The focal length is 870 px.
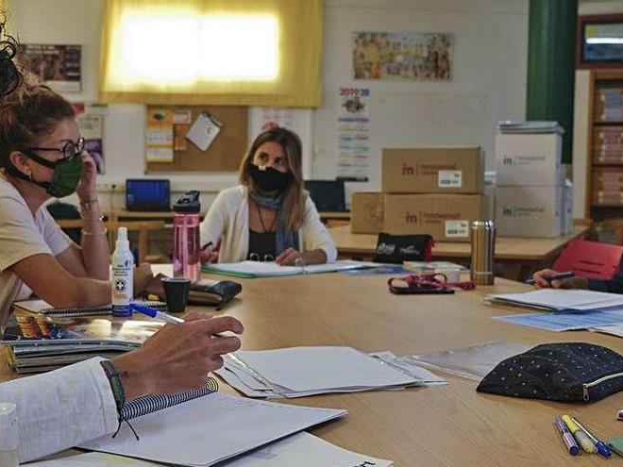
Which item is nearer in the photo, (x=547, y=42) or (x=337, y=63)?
(x=547, y=42)

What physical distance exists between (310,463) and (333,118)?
6137 millimetres

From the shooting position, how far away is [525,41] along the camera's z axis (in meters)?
7.36

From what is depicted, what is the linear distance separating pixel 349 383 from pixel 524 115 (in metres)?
6.24

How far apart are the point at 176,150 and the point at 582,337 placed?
17.3 ft

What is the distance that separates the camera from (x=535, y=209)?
4765mm

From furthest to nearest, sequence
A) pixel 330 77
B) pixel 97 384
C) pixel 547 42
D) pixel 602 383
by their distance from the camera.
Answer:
pixel 330 77, pixel 547 42, pixel 602 383, pixel 97 384

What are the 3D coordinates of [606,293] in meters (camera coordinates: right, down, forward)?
(0.82, 0.17, 2.46)

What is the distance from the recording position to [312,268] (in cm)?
303

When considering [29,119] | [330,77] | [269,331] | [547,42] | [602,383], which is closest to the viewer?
[602,383]

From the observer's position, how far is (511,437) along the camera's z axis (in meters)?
1.19

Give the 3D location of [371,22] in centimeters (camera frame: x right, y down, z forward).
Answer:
(48, -171, 711)

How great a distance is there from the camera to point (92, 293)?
2.06 meters

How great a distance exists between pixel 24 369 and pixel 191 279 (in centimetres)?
102

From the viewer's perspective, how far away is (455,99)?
725cm

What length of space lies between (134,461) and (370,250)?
9.96 ft

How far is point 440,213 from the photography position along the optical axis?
4.50 m

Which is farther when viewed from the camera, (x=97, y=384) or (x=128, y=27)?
(x=128, y=27)

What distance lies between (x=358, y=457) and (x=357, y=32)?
6.34 m

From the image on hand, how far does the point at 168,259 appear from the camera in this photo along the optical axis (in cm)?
525

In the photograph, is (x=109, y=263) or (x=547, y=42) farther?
(x=547, y=42)

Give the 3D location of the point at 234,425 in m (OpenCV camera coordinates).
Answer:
(-0.10, 0.26, 1.17)

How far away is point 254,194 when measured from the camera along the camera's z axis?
376cm
